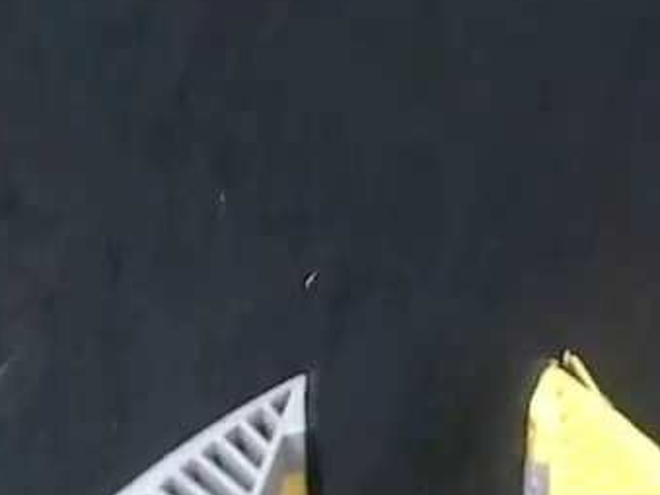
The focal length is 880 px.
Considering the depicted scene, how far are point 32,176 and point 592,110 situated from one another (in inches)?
5.05

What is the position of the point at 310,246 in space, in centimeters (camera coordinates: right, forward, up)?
(-0.4, 18.9, 0.0)

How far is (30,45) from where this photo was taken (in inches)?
8.25

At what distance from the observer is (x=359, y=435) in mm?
171

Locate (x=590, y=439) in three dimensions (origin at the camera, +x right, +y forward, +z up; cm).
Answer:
(3.3, 11.0, -2.4)

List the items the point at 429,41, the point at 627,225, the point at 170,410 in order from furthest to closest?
1. the point at 429,41
2. the point at 627,225
3. the point at 170,410

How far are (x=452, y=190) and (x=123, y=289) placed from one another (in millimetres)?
74

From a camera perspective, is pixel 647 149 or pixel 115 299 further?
pixel 647 149

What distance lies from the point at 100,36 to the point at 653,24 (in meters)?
0.136

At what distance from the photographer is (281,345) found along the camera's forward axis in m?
0.179

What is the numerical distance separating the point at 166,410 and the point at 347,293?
43 mm

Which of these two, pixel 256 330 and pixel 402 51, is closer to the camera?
pixel 256 330

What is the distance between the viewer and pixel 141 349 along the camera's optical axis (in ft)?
0.582

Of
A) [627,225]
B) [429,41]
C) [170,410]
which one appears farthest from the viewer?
[429,41]

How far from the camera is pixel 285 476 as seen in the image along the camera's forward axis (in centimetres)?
11.3

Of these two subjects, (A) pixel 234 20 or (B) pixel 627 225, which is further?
(A) pixel 234 20

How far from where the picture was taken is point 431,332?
181mm

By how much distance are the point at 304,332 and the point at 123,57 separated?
3.16 inches

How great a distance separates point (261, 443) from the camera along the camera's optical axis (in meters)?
0.111

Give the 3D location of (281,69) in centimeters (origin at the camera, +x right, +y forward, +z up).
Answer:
(-1.1, 20.9, 4.2)

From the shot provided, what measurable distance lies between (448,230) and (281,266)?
0.037m

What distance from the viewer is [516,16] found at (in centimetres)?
22.0

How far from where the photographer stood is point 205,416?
0.564 ft
